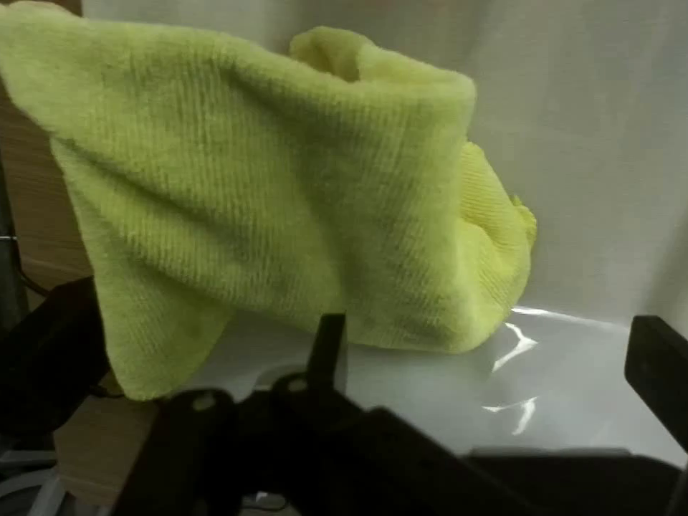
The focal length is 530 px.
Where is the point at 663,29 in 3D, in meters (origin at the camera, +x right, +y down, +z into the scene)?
(0.125, -0.090, 0.197)

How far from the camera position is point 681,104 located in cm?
20.8

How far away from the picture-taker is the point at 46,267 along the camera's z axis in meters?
0.674

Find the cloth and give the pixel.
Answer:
(273, 179)

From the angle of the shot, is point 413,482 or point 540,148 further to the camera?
point 540,148

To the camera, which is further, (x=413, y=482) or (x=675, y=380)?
(x=675, y=380)

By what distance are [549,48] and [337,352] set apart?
15.9 centimetres

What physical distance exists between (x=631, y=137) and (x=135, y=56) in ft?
0.642

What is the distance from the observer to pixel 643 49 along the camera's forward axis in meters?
0.202

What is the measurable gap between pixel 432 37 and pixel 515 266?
0.102 m

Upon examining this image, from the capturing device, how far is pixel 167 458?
0.094 meters

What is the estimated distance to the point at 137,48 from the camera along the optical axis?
13.0 cm

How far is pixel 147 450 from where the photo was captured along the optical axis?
97mm

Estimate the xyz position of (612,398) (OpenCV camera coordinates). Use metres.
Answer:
(0.130, 0.068, 0.245)

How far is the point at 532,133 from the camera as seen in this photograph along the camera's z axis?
22.8 cm

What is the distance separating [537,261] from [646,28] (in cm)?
11.2

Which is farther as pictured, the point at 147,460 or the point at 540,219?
the point at 540,219

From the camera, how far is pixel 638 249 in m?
0.243
